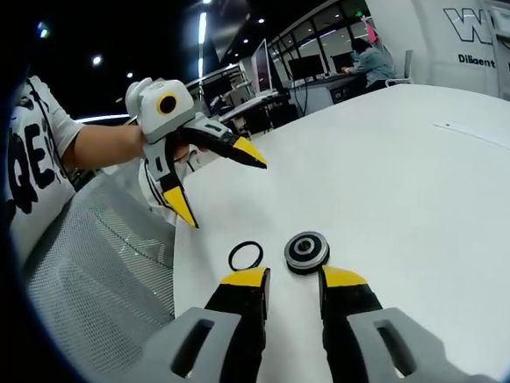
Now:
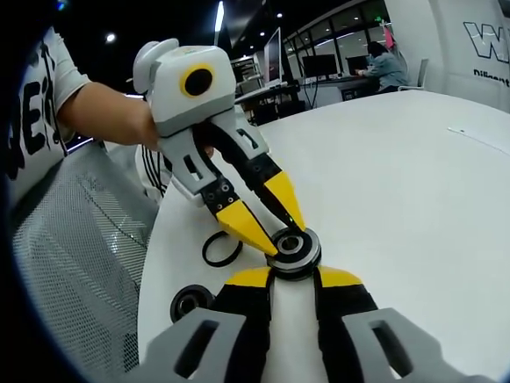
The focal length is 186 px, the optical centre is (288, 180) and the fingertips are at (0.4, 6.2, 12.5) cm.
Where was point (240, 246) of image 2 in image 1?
[262, 253]
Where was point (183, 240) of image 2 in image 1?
[207, 252]
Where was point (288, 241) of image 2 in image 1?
[302, 244]
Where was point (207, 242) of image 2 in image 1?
[232, 252]
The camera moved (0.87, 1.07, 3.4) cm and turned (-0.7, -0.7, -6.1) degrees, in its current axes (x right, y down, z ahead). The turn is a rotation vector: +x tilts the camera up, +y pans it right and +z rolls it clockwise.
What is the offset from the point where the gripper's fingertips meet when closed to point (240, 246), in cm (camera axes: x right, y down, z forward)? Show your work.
Match in image 1: (262, 253)
Lens distortion: small
With the camera's turn undone = (262, 253) rotated by (0.7, 0.7, 6.1) degrees = (257, 247)
Shift in x = 257 - 240 = 17 px
Pixels from centre = 257 - 288 = -31 px
Depth = (focal length * move right - pixels from centre * move ahead) / shift = (186 * 0.87 - (-31) * 3.4) / 17 = (161.82 - (-105.4)) / 17 = 267.22 / 17 = 15.7 cm
Right of the camera ~ -4.3 cm
Down from the camera ~ 6.0 cm
From the fingertips = (right, down, depth) - fingertips = (-4.3, 6.0, 15.7) - (0.4, 6.2, 12.5) = (-4.7, -0.2, 3.2) cm
Between the fingers? no
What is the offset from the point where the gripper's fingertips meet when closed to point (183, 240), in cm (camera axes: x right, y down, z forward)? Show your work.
Match in image 1: (207, 252)
Lens distortion: too large to triangulate
Estimated depth ~ 18.4 cm
Right of the camera ~ -12.2 cm
Down from the camera ~ 7.0 cm
From the fingertips = (right, down, depth) - fingertips = (-12.2, 7.0, 18.4) - (0.4, 6.2, 12.5) = (-12.6, 0.8, 5.9) cm
Between the fingers? no
